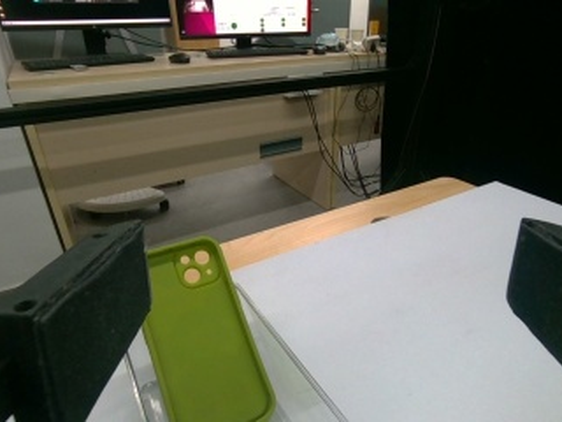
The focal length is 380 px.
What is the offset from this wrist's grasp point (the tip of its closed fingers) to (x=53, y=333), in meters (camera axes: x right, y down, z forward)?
(-0.046, 0.011, -0.056)

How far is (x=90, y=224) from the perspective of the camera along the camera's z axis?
6.181ft

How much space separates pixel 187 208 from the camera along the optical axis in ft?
6.707

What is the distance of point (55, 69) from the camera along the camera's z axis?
1306 millimetres

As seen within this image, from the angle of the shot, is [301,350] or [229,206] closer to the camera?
[301,350]

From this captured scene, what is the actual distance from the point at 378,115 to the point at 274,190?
721 millimetres

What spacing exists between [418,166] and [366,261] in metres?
1.224

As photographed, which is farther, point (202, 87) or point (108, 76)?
point (108, 76)

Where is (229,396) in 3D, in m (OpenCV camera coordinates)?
(-0.039, 0.139, 0.286)

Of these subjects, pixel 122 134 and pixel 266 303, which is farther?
pixel 122 134

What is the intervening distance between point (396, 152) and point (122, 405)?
1.514m

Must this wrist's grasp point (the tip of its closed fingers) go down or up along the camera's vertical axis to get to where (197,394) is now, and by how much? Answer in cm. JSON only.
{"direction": "down", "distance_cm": 12.8}

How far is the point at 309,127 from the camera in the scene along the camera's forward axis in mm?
1687

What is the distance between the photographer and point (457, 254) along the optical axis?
485 mm

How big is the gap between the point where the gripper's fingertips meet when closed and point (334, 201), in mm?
1846

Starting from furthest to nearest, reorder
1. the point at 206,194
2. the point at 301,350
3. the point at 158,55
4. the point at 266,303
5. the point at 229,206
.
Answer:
the point at 206,194, the point at 229,206, the point at 158,55, the point at 266,303, the point at 301,350

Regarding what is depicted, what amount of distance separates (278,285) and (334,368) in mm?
128

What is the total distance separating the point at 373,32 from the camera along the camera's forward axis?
72.73 inches

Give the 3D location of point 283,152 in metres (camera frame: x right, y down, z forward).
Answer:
(0.012, -0.259, 1.681)

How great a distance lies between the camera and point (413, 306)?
0.401m

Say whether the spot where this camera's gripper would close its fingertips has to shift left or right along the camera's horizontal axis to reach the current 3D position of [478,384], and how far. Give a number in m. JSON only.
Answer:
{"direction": "right", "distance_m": 0.154}

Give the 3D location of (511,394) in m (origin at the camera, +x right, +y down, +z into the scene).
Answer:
(0.188, 0.150, 0.304)

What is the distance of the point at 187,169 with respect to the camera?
4.965 feet

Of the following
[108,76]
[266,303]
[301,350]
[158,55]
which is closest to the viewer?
[301,350]

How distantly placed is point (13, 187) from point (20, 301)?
1.417 m

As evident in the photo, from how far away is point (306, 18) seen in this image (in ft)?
5.795

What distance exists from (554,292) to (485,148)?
4.588 ft
